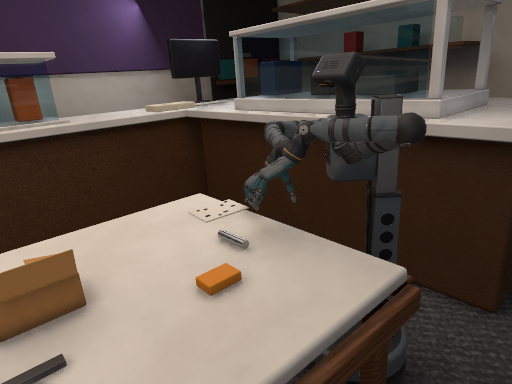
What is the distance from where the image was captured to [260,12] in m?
5.526

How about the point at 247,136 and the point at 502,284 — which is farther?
the point at 247,136

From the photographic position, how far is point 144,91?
181.76 inches

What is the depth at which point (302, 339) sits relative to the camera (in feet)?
2.046

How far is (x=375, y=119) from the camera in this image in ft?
2.791

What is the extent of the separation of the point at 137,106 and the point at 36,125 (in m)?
1.901

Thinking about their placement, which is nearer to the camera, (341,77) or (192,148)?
(341,77)

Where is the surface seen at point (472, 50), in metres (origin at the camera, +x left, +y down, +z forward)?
(-2.413, -1.577, 3.899)

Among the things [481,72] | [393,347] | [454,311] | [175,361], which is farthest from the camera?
[481,72]

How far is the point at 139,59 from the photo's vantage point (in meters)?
4.443

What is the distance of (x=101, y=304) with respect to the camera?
76.1cm

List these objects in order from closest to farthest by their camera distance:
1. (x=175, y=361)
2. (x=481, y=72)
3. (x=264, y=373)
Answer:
(x=264, y=373) < (x=175, y=361) < (x=481, y=72)

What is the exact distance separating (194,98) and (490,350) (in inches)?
178.73

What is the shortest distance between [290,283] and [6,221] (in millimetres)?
2806

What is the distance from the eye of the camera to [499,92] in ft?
12.507

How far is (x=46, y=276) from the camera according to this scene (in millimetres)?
688

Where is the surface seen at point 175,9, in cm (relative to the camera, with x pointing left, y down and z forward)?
(106.4, -241.3, 462.5)

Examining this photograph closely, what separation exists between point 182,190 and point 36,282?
10.113 feet

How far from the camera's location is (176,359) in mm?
598

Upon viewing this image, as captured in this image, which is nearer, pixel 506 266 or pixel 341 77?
pixel 341 77

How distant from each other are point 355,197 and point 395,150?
44.55 inches

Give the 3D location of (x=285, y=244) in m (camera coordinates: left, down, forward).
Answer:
(-0.082, 0.146, 0.974)

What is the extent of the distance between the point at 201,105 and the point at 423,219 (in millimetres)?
2583
